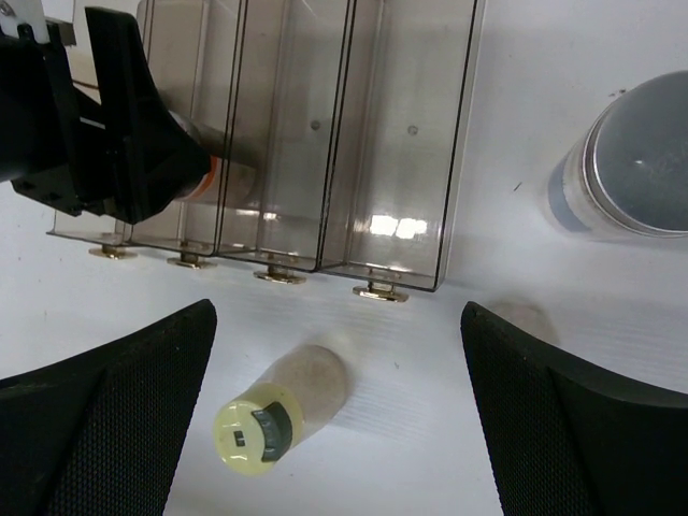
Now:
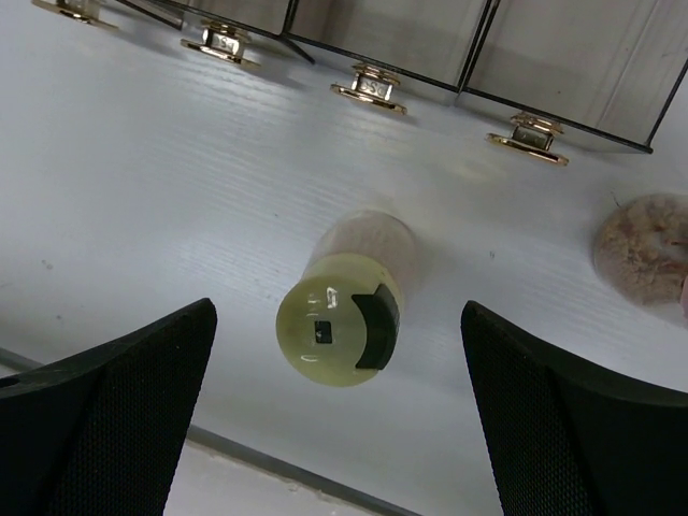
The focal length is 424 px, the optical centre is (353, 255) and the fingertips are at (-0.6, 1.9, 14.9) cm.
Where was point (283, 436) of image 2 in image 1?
out of view
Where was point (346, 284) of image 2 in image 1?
[248, 404]
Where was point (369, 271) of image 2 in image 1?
[267, 393]
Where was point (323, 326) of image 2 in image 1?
[238, 434]
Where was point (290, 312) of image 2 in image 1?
[219, 426]
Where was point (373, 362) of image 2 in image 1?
[271, 456]
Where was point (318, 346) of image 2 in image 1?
[238, 448]
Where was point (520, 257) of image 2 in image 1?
[415, 365]
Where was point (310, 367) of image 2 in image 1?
[236, 463]
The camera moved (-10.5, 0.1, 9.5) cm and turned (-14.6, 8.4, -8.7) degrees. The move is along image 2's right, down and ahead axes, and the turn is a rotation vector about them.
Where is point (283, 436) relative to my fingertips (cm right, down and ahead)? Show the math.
In image 1: out of view, so can't triangulate
Depth by eye: about 30.2 cm
Right of the camera: about -5.1 cm
Down from the camera: about 13.1 cm
Offset = (right, down, depth) - fingertips = (-5.1, 13.1, 30.2) - (-0.6, 1.9, 14.9) = (-4.5, 11.2, 15.3) cm
Would the fingertips close on that exact spot? no
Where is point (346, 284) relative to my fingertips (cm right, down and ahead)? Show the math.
In image 1: (248, 404)
Lens distortion: small
Without the rotation = (248, 404) rotated by (14.6, -8.4, 8.7) degrees = (173, 273)
Parallax in x = 173 - 346 = -173 px
Pixels from centre = 173 - 353 = -180 px
Depth = (focal length * move right - pixels from centre * move ahead) / parallax = (424 * (-10.5) - (-180) * 9.5) / (-173) = (-4452 - (-1710)) / (-173) = -2742 / (-173) = 15.8 cm
Right of the camera = (x - centre x) * depth / focal length = (346 - 353) * 15.8 / 424 = -0.3 cm
Down from the camera = (y - centre y) * depth / focal length = (284 - 255) * 15.8 / 424 = 1.1 cm
Offset = (right, down, depth) - fingertips = (-0.3, 1.1, 15.8) - (-0.6, 1.9, 14.9) = (0.3, -0.8, 0.9) cm
Would the fingertips close on that exact spot? maybe
